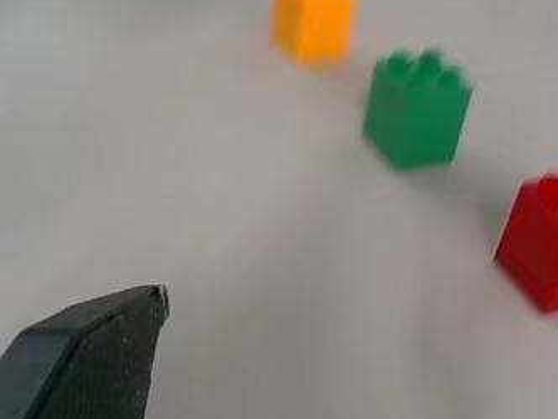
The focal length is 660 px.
From which side should air be blown at the green cube at pixel column 419, row 96 to move it away from the photo's middle, left or right?

Left

Would swinging the camera right bring the green cube at pixel column 419, row 96 closer to the middle of the image?

Yes

